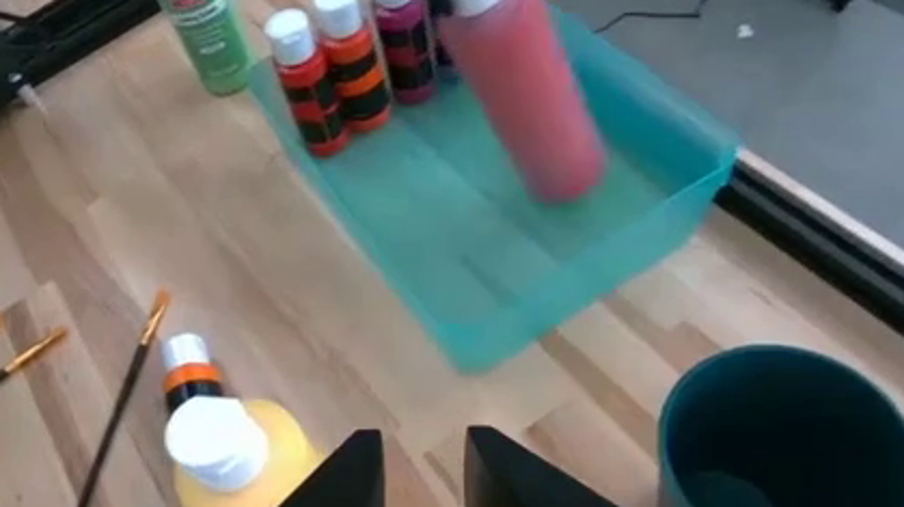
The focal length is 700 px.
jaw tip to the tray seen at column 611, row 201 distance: 362mm
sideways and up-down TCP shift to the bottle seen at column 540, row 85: 74mm right and 49mm up
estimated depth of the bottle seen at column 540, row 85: 347mm
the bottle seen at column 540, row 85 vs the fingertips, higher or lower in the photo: higher
